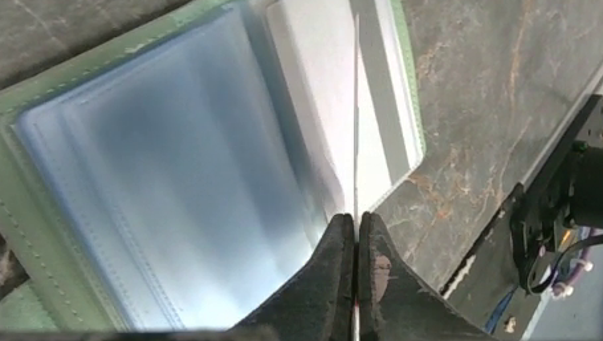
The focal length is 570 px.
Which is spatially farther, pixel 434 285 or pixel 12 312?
pixel 434 285

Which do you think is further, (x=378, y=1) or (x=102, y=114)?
(x=378, y=1)

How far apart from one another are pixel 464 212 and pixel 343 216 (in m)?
0.192

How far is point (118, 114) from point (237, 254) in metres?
0.057

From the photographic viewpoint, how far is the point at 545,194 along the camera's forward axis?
38.8cm

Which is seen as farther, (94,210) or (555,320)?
(555,320)

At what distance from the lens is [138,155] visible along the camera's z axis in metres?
0.144

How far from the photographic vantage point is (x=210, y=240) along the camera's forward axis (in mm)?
165

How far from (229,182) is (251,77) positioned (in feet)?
0.100

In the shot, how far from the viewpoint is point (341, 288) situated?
94mm

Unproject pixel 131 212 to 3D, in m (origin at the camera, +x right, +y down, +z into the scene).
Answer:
(-0.041, 0.010, 0.146)

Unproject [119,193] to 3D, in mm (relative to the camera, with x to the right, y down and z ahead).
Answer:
(-43, 5, 142)

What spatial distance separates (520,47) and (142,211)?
0.900ft

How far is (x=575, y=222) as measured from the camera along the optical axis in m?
0.417

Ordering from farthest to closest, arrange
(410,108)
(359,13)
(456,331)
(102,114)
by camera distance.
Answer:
(410,108) → (359,13) → (102,114) → (456,331)

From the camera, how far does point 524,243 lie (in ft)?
1.209

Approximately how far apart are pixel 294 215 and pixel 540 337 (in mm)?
339

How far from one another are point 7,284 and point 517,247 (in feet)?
1.046

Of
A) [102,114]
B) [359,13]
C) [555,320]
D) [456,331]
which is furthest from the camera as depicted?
[555,320]

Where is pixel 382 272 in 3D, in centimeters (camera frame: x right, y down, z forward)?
(1.4, 1.8, 10.0)

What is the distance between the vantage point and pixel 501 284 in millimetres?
366

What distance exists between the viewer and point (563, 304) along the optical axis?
488 millimetres

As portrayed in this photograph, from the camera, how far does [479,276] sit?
1.108 feet
